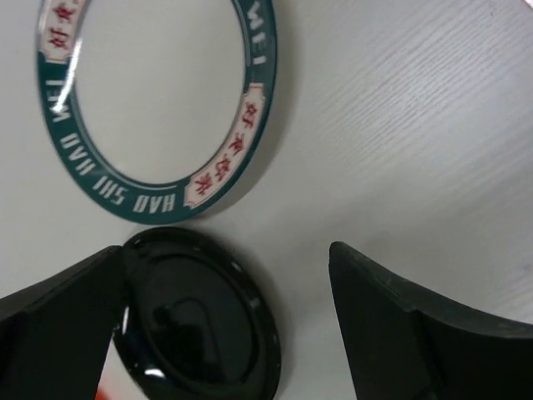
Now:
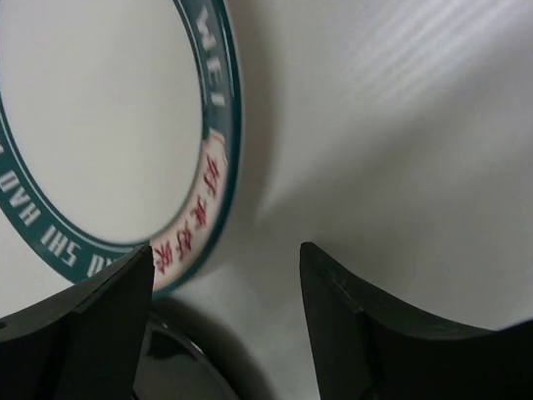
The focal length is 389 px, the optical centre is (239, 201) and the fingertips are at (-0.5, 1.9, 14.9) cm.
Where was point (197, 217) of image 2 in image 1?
[235, 147]
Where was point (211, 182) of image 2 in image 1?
[248, 119]
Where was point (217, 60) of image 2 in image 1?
[262, 34]
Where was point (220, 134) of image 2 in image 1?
[260, 84]
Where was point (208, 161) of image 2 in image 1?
[246, 106]
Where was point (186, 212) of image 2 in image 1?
[225, 147]
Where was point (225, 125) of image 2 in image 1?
[265, 76]
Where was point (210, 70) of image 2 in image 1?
[255, 42]
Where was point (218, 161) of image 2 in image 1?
[257, 102]
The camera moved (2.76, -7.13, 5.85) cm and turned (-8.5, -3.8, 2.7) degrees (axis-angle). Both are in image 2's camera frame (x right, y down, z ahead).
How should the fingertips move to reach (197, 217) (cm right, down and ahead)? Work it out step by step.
In image 1: (235, 147)
Lens distortion: small
Without the rotation = (235, 147) rotated by (8.5, 3.8, -2.7) degrees = (257, 86)
Disparity in y = 86 - 217 = -131 px
Pixels from centre = 86 - 201 = -115 px
Depth = (focal length * move down - pixels from centre * move ahead) / disparity = (389 * (-7.13) - (-115) * 5.85) / (-131) = (-2773.57 - (-672.75)) / (-131) = -2100.82 / (-131) = 16.0 cm
Right of the camera = (x - centre x) * depth / focal length = (197 - 239) * 16.0 / 389 = -1.7 cm
Down from the camera = (y - centre y) * depth / focal length = (217 - 201) * 16.0 / 389 = 0.7 cm
Offset = (right, down, depth) - fingertips = (-1.7, 0.7, 16.0) - (-0.5, 1.9, 14.9) = (-1.2, -1.2, 1.1) cm
Between the fingers? no
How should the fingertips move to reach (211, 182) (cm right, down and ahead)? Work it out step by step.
In image 1: (248, 119)
Lens distortion: small
Without the rotation = (248, 119) rotated by (8.5, 3.8, -2.7) degrees = (269, 55)
Disparity in y = 55 - 182 = -127 px
Pixels from centre = 55 - 201 = -146 px
Depth = (focal length * move down - pixels from centre * move ahead) / disparity = (389 * (-7.13) - (-146) * 5.85) / (-127) = (-2773.57 - (-854.1)) / (-127) = -1919.47 / (-127) = 15.1 cm
Right of the camera = (x - centre x) * depth / focal length = (211 - 239) * 15.1 / 389 = -1.1 cm
Down from the camera = (y - centre y) * depth / focal length = (182 - 201) * 15.1 / 389 = -0.7 cm
Offset = (right, down, depth) - fingertips = (-1.1, -0.7, 15.1) - (-0.5, 1.9, 14.9) = (-0.6, -2.6, 0.2) cm
Between the fingers? no
